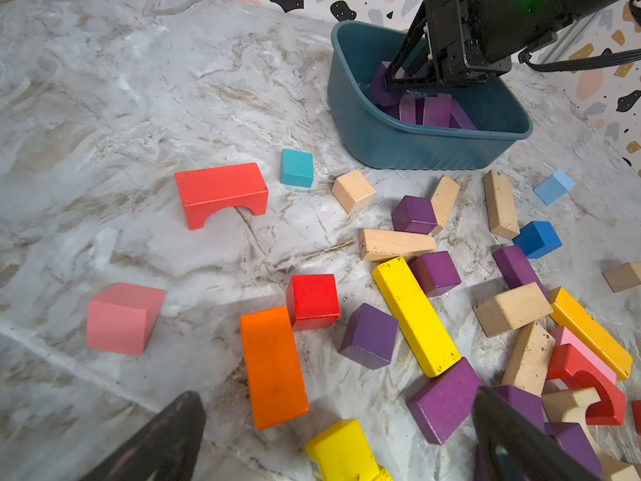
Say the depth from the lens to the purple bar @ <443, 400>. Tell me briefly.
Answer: 7.1 inches or so.
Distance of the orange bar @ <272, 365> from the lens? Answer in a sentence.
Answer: It's 6.1 inches away.
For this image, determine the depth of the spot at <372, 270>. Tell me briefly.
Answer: Looks like 9.1 inches.
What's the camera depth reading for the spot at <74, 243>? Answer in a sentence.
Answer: That's 7.2 inches.
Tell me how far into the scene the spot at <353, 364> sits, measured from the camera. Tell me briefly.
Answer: 7.6 inches from the camera.
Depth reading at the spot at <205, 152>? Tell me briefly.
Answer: 9.6 inches from the camera.
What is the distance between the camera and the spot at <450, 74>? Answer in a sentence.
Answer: The camera is 8.7 inches from the spot at <450, 74>.
